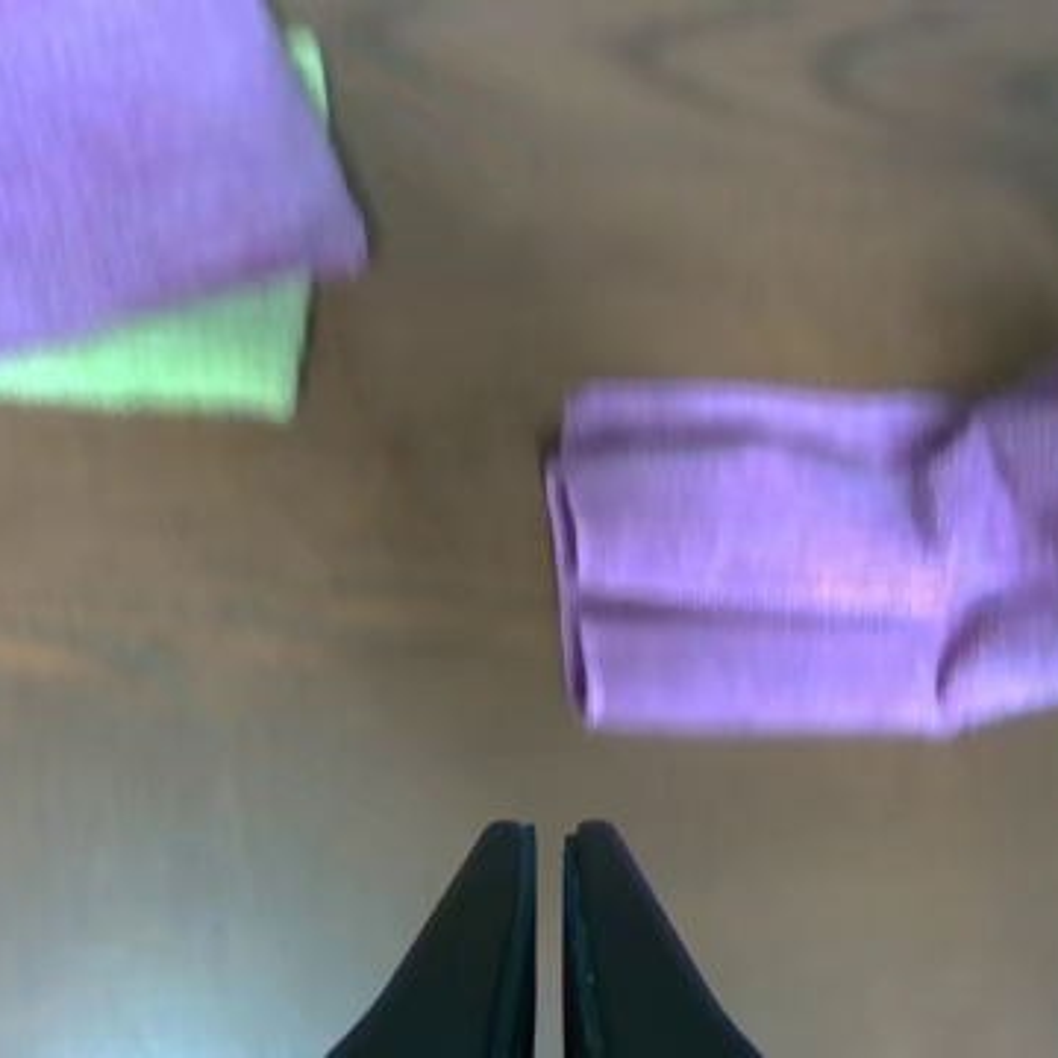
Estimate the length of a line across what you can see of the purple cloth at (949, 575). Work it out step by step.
True size ≈ 13.3 cm
Edge pixels: (922, 395), (972, 723)
Size in the image = sqrt((972 - 922)^2 + (723 - 395)^2) = 332 px
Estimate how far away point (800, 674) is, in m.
0.331
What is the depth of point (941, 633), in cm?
33.7
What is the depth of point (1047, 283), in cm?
42.3
